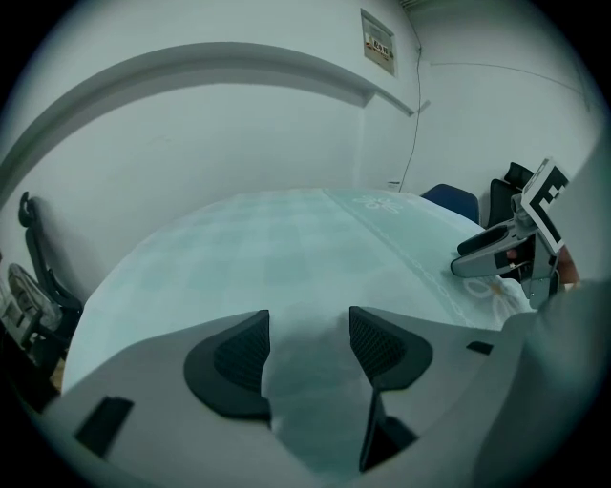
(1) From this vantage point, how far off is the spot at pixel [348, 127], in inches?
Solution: It's about 35 inches away.
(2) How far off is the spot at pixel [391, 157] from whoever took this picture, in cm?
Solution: Close to 110 centimeters.
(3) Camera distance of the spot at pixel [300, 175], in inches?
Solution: About 36 inches.
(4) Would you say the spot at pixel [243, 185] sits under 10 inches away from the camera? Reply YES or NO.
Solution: NO
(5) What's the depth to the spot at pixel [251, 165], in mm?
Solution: About 724 millimeters.
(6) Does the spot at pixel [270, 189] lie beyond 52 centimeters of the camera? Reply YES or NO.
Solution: YES
